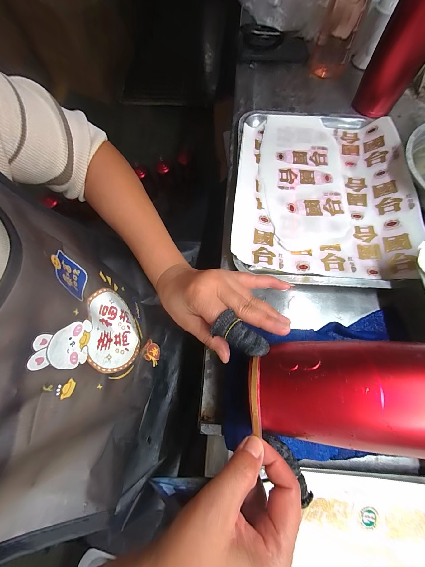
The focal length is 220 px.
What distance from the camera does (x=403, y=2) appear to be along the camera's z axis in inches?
13.63

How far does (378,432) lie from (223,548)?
0.129 m

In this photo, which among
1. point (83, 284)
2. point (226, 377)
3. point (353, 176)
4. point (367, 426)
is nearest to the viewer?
point (367, 426)

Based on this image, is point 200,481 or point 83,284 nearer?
point 200,481

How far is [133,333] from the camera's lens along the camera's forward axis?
26.4 centimetres

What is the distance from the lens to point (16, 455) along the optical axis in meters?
0.144

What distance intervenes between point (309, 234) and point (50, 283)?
1.062 feet

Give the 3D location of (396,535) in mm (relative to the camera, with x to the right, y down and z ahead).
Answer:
(178, 244, 195)

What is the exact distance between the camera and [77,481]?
136mm

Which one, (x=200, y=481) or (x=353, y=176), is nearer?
(x=200, y=481)

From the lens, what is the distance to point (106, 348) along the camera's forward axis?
229 mm

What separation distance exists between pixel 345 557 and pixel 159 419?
22.9 centimetres

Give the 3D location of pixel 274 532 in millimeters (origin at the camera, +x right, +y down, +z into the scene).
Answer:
(41, 162, 136)

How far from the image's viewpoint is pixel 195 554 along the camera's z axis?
12.8cm

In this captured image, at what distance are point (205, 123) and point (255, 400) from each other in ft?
5.716

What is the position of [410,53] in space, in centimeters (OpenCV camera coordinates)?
(33.1, -37.9, 37.1)

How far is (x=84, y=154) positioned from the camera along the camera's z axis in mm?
289

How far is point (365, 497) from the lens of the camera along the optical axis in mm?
204

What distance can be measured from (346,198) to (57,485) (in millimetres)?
463

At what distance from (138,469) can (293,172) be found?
1.600 feet

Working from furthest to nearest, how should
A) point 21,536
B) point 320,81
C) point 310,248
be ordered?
point 320,81 > point 310,248 > point 21,536

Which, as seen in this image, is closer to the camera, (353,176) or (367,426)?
(367,426)

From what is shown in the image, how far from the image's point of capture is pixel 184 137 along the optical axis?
67.76 inches
